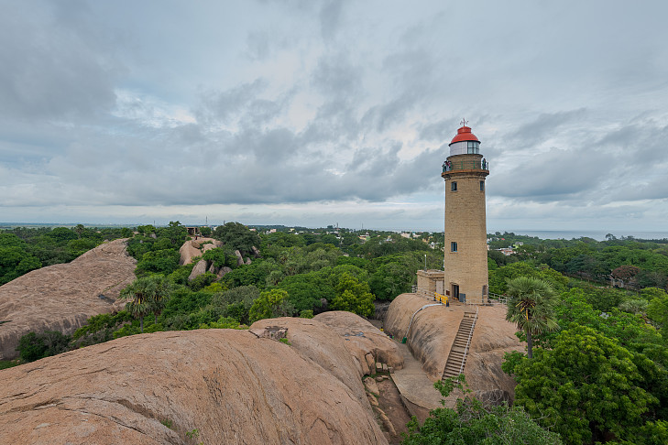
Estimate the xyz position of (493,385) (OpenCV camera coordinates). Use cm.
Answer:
(975, 1006, 1719)

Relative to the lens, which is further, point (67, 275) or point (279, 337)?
point (67, 275)

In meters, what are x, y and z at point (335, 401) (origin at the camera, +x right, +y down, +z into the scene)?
(0.06, 7.64, 11.82)

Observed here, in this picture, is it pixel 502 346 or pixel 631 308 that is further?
pixel 631 308

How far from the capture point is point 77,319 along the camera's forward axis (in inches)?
1210

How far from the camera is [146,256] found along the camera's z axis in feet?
160

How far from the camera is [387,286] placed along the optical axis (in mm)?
36090

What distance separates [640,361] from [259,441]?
1522 cm

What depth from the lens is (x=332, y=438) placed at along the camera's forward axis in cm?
1033

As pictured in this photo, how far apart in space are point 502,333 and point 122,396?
22.4 m

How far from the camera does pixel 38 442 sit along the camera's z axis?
4.19 metres

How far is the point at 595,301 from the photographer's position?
3172cm

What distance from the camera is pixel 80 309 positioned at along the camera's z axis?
3237 centimetres

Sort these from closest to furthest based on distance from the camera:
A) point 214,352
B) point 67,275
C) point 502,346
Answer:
point 214,352, point 502,346, point 67,275

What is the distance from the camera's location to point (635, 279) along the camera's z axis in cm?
5840

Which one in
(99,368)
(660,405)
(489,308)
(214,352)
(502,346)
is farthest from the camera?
(489,308)

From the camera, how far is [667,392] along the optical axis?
11.1 m

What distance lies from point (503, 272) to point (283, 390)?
119 feet

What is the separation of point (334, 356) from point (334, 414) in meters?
5.17

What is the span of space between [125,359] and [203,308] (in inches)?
898

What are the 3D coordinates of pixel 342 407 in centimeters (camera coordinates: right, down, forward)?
(33, 782, 1170)

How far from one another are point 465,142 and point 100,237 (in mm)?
91120
